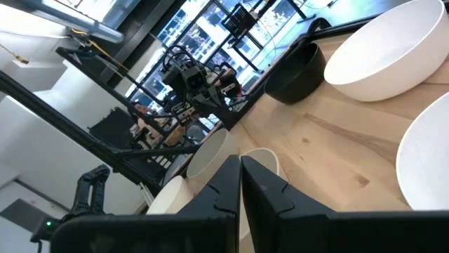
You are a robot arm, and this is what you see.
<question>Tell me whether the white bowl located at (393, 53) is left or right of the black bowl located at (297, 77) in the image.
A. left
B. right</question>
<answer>B</answer>
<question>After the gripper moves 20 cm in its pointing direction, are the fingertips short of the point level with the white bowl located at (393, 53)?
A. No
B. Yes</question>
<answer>B</answer>
